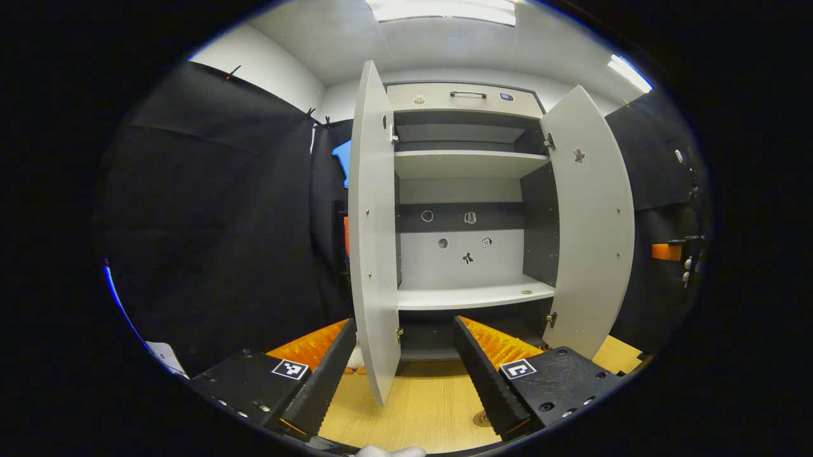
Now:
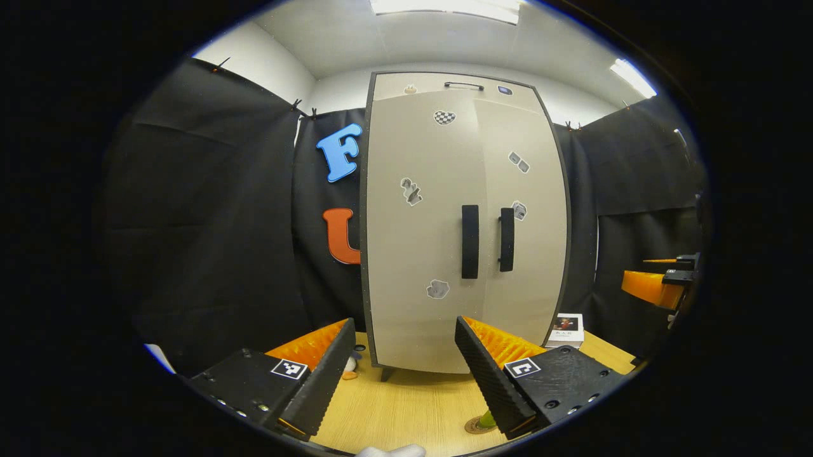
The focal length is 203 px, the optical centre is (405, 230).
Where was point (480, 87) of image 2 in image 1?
[483, 95]
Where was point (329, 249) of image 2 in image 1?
[345, 252]
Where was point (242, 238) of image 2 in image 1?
[262, 241]
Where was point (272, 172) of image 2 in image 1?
[290, 178]
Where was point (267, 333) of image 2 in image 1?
[283, 333]
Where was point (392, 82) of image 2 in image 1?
[401, 93]
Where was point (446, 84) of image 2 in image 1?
[451, 93]
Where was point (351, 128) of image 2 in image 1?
hidden
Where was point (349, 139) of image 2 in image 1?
hidden
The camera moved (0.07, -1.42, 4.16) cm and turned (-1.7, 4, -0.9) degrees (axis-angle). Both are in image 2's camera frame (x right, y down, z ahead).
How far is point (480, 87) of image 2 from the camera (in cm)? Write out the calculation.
Same point in image 1: (483, 95)
Lens distortion: too large to triangulate
Estimated depth ≈ 39.4 cm
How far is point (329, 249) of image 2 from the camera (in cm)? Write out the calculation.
Same point in image 1: (345, 252)
Lens distortion: small
Corrected for the turn = (345, 252) rotated by (1.7, -4, 0.9) degrees = (329, 245)
Disparity in y = 245 − 249 = -4 px, too small to triangulate
Estimated depth ≈ 97.5 cm
